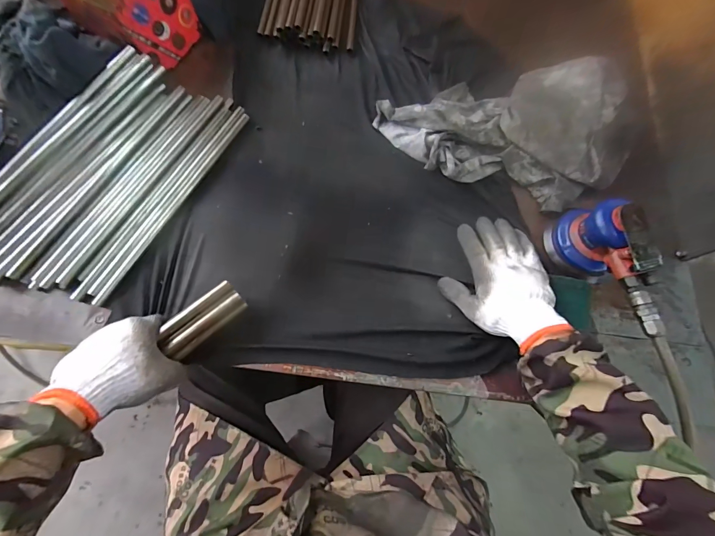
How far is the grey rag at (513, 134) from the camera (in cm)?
51.5
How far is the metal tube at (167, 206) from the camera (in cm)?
49.4
